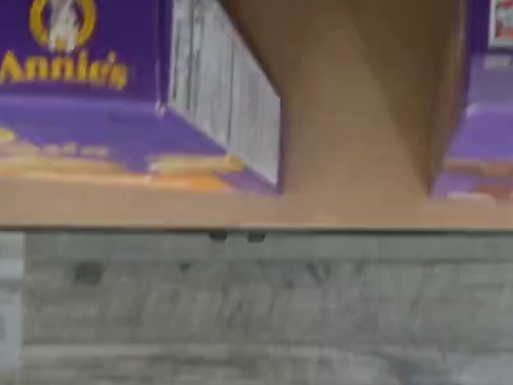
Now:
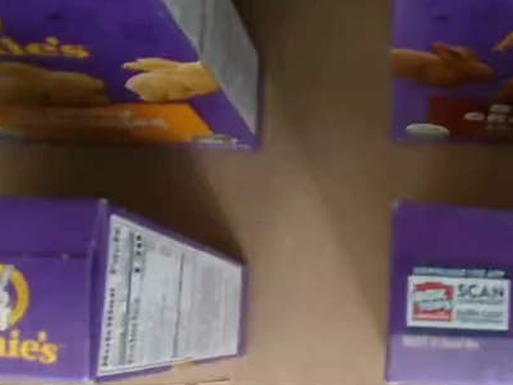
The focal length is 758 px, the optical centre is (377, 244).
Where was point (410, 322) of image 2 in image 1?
[492, 42]
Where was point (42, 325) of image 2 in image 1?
[111, 45]
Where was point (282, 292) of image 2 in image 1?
[319, 131]
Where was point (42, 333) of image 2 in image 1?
[111, 54]
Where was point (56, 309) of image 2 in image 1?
[124, 30]
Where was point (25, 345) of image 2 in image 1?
[94, 66]
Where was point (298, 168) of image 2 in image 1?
[335, 3]
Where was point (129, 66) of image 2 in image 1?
out of view
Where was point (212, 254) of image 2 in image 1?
[257, 64]
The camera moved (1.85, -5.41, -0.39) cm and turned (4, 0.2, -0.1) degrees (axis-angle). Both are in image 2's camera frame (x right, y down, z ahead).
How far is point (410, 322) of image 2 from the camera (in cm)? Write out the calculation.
Match in image 1: (492, 42)
Lens distortion: small
Without the rotation = (492, 42) rotated by (-4, -0.2, 0.1) degrees = (488, 98)
Disparity in y = 98 - 322 = -224 px
Pixels from centre = 98 - 244 = -146 px
Depth = (focal length * move down - pixels from centre * move ahead) / disparity = (758 * (-5.41) - (-146) * (-0.39)) / (-224) = (-4100.78 - 56.94) / (-224) = -4157.72 / (-224) = 18.6 cm
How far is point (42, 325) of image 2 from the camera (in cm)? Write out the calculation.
Match in image 1: (111, 45)
Lens distortion: small
Without the rotation = (111, 45) rotated by (-4, -0.2, 0.1) degrees = (113, 100)
Disparity in y = 100 - 325 = -225 px
Pixels from centre = 100 - 244 = -144 px
Depth = (focal length * move down - pixels from centre * move ahead) / disparity = (758 * (-5.41) - (-144) * (-0.39)) / (-225) = (-4100.78 - 56.16) / (-225) = -4156.94 / (-225) = 18.5 cm
